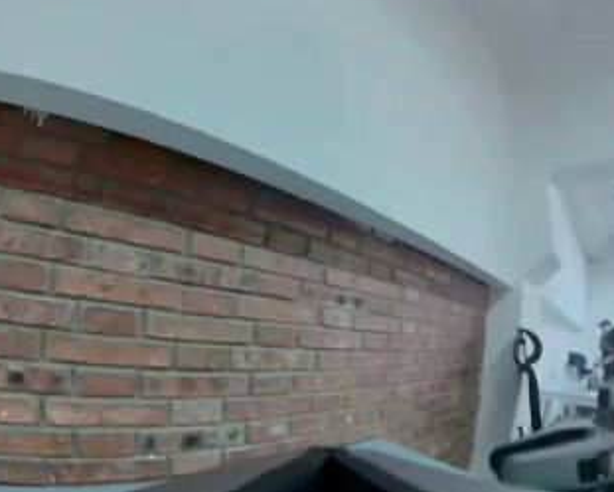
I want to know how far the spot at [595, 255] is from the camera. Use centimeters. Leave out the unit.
440.4

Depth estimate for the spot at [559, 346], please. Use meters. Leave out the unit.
2.869

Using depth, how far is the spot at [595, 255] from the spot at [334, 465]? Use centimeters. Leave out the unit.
698.9

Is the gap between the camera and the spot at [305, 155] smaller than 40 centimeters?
no

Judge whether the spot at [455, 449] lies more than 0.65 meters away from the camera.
yes

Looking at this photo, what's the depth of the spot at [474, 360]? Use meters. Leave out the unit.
1.301

